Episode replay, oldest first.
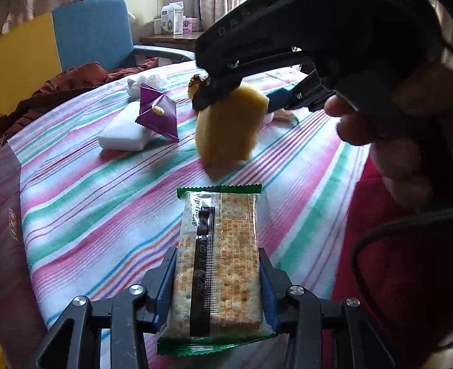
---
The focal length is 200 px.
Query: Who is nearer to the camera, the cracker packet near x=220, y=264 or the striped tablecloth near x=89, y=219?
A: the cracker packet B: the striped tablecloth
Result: A
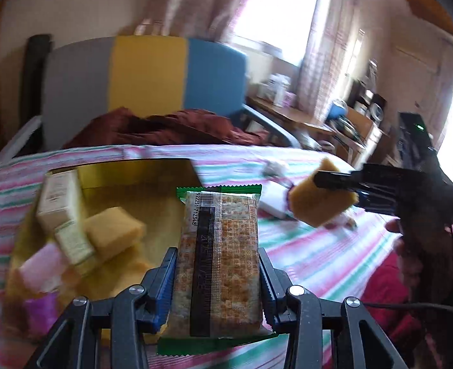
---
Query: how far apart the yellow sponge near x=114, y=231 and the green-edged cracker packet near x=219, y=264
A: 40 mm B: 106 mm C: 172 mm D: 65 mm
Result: C
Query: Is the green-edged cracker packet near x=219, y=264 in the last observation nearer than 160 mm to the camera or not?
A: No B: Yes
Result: B
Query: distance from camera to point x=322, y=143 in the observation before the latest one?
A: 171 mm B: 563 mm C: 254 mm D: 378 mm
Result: C
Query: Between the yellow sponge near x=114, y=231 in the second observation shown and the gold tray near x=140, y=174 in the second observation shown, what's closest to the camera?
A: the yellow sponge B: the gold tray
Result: A
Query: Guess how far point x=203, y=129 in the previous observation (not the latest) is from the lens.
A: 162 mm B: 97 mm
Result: A
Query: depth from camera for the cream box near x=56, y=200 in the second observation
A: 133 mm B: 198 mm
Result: B
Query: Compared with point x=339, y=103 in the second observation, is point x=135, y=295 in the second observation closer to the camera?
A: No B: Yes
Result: B
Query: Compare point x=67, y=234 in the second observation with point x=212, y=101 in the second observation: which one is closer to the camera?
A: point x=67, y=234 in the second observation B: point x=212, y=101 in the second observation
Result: A
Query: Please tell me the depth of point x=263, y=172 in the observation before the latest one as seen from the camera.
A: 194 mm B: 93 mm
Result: A
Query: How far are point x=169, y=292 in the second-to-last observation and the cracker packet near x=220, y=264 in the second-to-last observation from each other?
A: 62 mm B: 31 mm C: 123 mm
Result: B
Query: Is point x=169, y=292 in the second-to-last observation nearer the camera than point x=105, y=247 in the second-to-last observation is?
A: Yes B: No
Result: A
